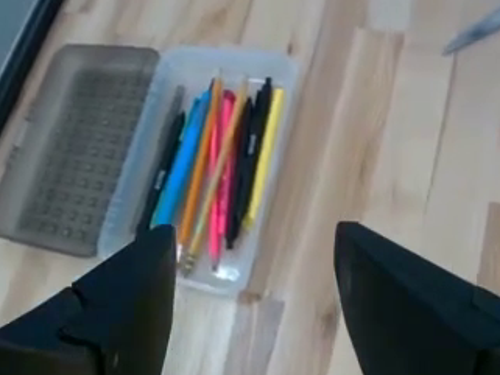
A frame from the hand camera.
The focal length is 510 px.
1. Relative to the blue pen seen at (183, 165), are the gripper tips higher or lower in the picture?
lower
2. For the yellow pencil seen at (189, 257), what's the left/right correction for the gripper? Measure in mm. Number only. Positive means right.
-31
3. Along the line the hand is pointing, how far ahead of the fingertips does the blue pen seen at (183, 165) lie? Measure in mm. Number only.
332
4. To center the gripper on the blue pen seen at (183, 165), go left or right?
left
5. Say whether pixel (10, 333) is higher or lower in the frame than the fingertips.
lower
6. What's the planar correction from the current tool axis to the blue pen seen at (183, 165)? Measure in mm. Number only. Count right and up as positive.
[-38, -105]
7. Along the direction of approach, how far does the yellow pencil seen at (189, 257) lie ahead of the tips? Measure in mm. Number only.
286
